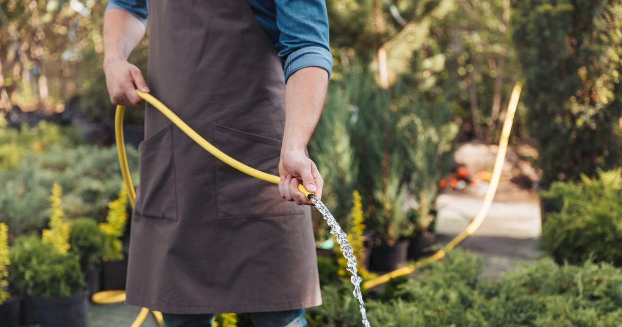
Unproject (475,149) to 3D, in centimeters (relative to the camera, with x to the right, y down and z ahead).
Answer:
(219, -19, 768)

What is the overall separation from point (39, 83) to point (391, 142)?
24.0ft

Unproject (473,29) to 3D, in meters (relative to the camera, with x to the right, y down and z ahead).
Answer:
(2.43, -2.01, 8.60)

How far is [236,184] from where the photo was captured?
1.47 m

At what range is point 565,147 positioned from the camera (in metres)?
3.74

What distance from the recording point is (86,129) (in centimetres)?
653

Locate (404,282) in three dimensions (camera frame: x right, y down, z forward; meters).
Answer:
(0.40, 0.51, 2.45)

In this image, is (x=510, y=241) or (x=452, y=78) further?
(x=452, y=78)

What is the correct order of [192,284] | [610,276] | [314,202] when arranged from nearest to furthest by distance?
[314,202], [192,284], [610,276]

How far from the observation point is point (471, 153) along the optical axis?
759cm

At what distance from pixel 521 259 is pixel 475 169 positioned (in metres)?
3.67

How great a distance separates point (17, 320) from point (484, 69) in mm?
7508

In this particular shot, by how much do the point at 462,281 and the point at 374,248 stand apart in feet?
4.63

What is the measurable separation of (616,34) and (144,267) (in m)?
3.08

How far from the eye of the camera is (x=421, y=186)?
3797 millimetres

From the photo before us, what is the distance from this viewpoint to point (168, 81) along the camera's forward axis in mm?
1519

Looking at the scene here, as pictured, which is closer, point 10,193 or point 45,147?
point 10,193

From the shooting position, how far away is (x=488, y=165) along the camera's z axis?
7520mm

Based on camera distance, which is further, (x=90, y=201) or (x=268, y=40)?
(x=90, y=201)

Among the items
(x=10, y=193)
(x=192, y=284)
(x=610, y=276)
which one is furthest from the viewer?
(x=10, y=193)

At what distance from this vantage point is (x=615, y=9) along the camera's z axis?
3.36 m

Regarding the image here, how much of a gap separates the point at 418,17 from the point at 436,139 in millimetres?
1950

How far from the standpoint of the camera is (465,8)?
26.8 feet
